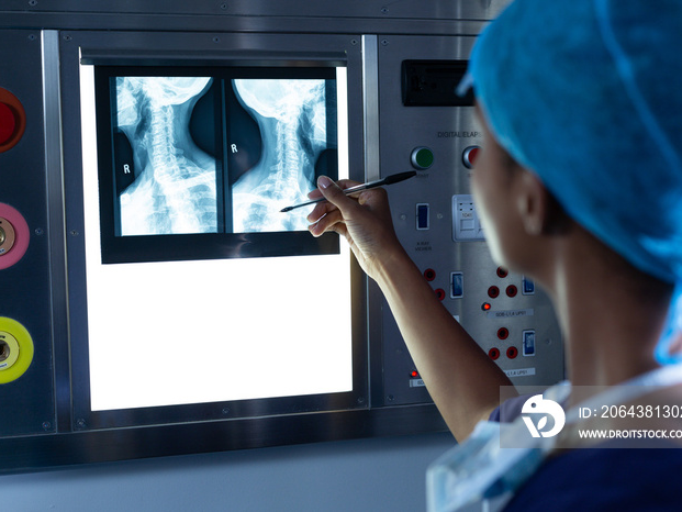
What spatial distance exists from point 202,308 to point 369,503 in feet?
1.66

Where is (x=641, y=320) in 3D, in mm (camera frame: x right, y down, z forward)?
(254, 54, 558)

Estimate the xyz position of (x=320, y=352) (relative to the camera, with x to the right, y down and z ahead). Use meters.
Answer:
(-0.04, 0.18, 1.25)

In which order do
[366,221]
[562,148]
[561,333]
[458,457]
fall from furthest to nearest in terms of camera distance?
[561,333], [366,221], [458,457], [562,148]

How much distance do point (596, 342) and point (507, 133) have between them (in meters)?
0.20

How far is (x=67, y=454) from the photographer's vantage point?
1138mm

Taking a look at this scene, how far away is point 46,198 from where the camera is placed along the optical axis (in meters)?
1.12

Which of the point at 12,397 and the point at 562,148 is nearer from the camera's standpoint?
the point at 562,148

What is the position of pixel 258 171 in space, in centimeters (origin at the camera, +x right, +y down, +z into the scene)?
(-15, -15, 119)

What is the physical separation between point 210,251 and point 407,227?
1.24 ft

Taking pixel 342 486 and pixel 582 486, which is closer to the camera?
pixel 582 486

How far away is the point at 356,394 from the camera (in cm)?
127

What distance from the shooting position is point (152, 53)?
3.74ft

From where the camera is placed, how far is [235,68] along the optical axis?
3.87 feet

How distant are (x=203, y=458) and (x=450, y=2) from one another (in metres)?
0.99

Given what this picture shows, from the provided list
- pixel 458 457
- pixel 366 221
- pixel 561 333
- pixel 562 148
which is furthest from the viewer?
pixel 561 333

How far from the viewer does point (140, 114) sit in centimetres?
114

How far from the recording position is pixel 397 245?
3.54 feet

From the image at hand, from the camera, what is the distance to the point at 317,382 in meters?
1.25

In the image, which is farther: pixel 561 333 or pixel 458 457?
pixel 561 333

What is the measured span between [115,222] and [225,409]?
39cm

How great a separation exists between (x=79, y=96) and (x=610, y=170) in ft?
3.03

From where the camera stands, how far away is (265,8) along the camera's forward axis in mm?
1185
